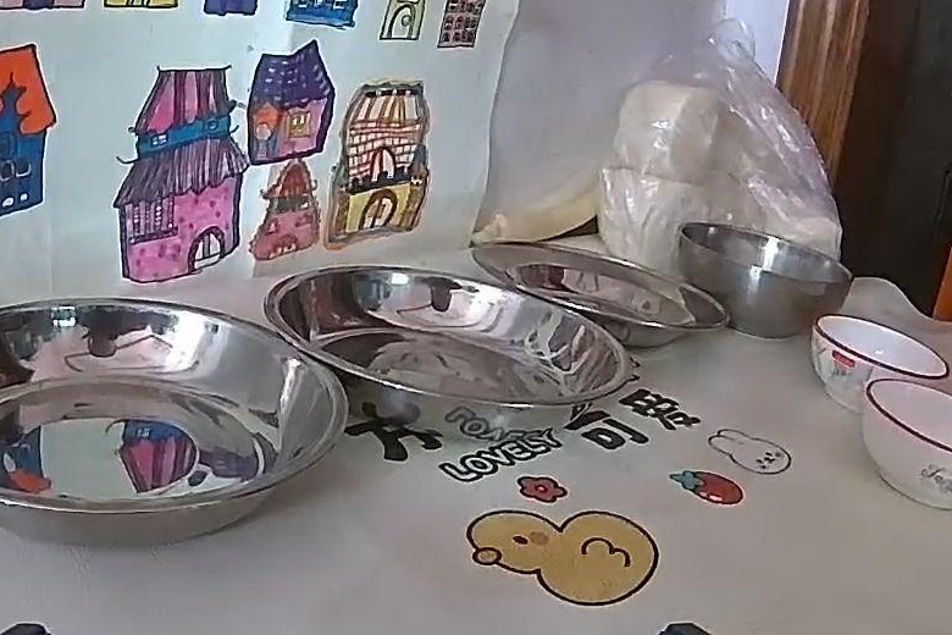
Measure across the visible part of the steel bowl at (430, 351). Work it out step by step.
Real size ≈ 15.0 cm
Edge pixels: (266, 315), (615, 391)
Size in pixels = √((615 - 266)² + (391 - 315)²) = 357 px
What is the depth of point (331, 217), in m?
0.536
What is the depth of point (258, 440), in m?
0.331
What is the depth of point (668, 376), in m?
0.472
